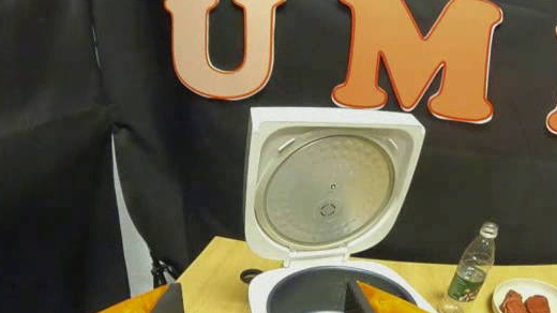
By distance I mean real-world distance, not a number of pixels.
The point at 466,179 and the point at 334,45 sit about 441 mm from each other.
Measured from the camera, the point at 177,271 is 1090 mm away.
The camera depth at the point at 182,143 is 921 mm.
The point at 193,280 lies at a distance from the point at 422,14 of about 776 mm.
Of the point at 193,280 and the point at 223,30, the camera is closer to the point at 193,280.
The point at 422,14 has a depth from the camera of 603 mm.
